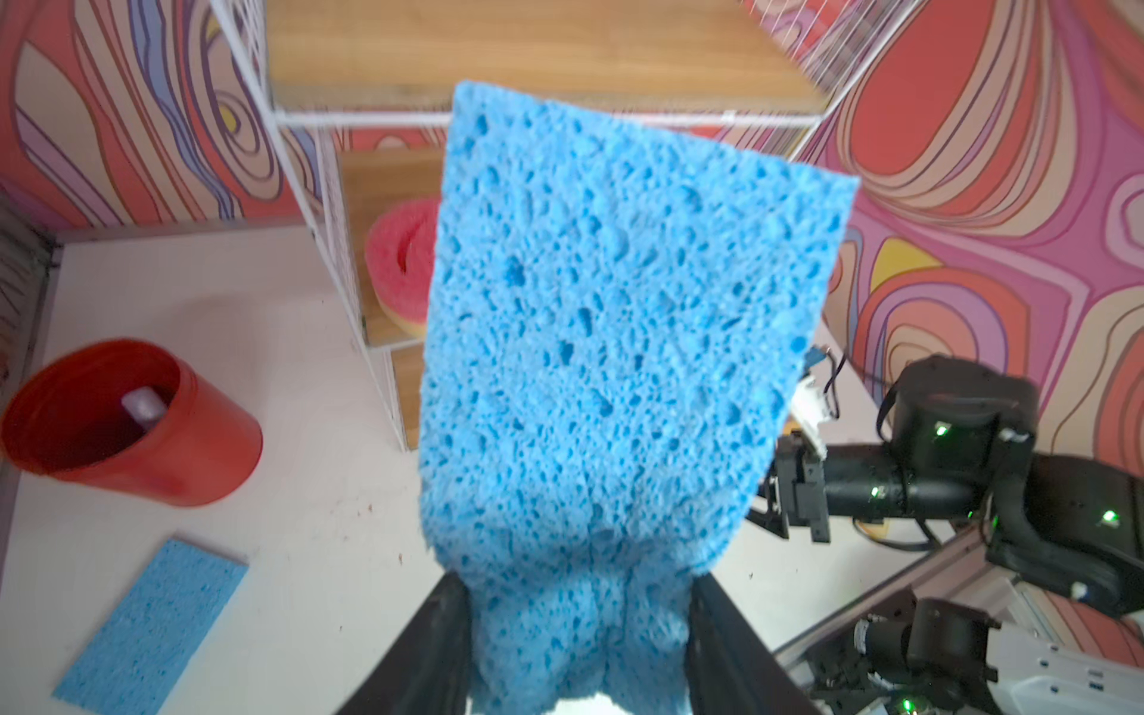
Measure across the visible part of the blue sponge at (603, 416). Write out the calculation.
True span ≈ 6.7 cm
Edge pixels: (421, 391), (775, 441)
Apparent span = √((775 - 421)² + (441 - 391)²) = 358 px
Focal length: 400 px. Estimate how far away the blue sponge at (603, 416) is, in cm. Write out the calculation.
Depth = focal length × true span / apparent span = 400 × 6.7 / 358 = 7.5 cm
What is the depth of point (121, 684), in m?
0.341
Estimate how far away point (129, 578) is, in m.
0.383
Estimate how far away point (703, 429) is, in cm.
7.5
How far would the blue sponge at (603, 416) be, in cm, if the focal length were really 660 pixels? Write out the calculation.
Depth = focal length × true span / apparent span = 660 × 6.7 / 358 = 12.4 cm
